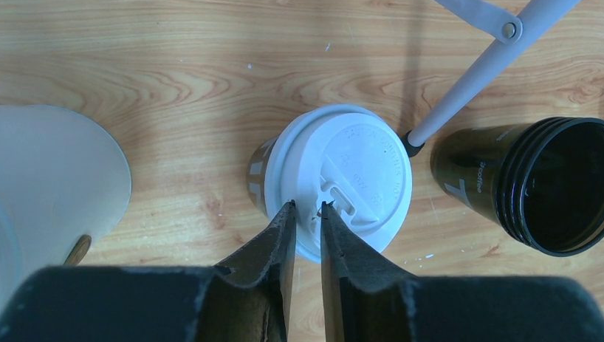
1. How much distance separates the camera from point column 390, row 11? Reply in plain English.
The depth is 26.1 cm.
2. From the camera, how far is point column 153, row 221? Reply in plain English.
Roughly 25.1 cm.
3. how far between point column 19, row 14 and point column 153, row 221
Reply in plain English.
~16.2 cm
